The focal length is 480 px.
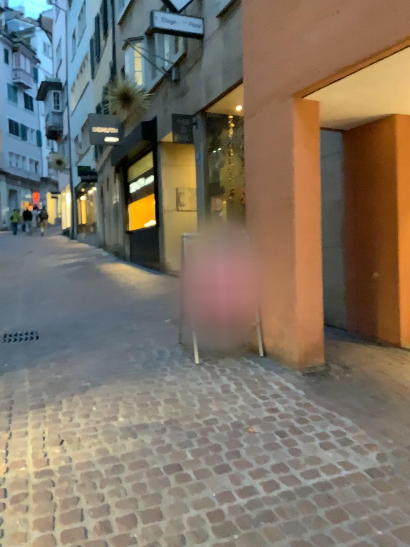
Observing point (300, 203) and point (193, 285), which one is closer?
point (300, 203)

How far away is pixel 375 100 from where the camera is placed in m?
3.88

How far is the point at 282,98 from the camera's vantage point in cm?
387

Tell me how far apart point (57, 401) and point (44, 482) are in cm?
101

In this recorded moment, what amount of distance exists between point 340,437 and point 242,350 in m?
1.76

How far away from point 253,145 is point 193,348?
189 centimetres

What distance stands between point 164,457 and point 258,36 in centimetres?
354

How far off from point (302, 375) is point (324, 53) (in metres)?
2.41

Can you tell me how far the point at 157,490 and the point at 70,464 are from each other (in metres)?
0.54

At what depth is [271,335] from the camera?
415 centimetres

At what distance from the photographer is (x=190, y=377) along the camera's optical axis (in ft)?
12.4

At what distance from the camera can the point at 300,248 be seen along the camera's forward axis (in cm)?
393

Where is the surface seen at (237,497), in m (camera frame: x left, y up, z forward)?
(-0.15, -1.03, 2.21)

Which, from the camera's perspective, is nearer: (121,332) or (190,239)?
(190,239)

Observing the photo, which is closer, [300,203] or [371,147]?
[300,203]

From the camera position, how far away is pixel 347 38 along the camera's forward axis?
3.23m

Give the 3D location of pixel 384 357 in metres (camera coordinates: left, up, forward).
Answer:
(-1.55, -0.72, 4.15)

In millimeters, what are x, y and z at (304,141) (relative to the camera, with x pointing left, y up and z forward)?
(-812, 1079, 3873)

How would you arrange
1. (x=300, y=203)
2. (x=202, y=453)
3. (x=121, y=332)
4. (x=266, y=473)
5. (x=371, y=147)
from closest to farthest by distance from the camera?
(x=266, y=473) → (x=202, y=453) → (x=300, y=203) → (x=371, y=147) → (x=121, y=332)

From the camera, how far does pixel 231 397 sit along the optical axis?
11.1ft

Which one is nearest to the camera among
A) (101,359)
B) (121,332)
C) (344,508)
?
(344,508)

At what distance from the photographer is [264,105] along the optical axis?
4.07 meters

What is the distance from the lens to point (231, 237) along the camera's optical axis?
4422mm
